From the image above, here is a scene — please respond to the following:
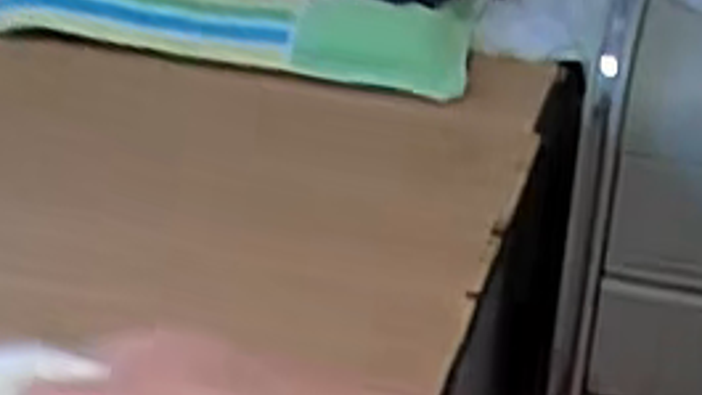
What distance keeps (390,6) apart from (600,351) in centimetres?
39.8

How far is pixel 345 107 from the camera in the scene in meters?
1.502

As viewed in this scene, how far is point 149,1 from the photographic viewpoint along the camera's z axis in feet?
4.947

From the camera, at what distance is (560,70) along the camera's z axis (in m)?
1.488

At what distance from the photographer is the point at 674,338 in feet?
4.968

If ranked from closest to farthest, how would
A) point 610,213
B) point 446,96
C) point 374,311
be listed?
point 374,311 → point 446,96 → point 610,213

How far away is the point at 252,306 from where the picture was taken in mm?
1137

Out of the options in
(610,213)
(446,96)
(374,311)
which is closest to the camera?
(374,311)

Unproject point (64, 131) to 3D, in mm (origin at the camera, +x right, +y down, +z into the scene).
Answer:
(-291, -67, 1581)

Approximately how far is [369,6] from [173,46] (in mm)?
193

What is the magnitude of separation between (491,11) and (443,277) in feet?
1.510

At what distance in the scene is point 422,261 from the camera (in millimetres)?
1221

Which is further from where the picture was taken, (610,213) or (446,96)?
(610,213)

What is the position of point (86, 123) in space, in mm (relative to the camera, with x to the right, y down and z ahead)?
(-267, -75, 1569)

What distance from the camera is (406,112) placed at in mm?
1492

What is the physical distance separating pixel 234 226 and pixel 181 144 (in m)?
0.430

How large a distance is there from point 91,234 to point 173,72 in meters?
0.182

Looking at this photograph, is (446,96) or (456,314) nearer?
(456,314)

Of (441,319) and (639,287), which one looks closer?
(441,319)

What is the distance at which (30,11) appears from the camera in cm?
150.6

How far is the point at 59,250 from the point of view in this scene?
1549 millimetres

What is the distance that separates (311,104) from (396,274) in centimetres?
35.9

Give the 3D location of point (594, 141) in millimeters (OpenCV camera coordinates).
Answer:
(251, -57, 1602)
